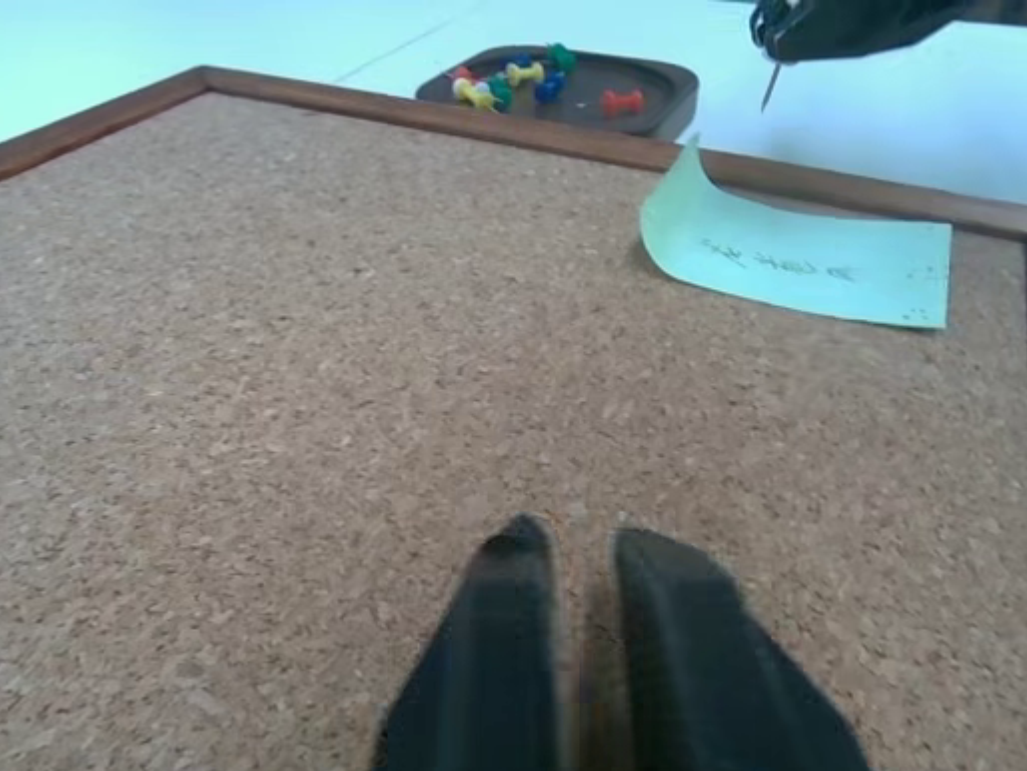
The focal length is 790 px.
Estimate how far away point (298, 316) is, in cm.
16.3
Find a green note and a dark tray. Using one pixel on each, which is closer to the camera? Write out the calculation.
Green note: at (878, 270), depth: about 18.1 cm
Dark tray: at (668, 84), depth: about 28.5 cm
Compare the depths: 18.1 < 28.5
Answer: green note
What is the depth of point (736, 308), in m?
0.168
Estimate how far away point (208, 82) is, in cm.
27.1
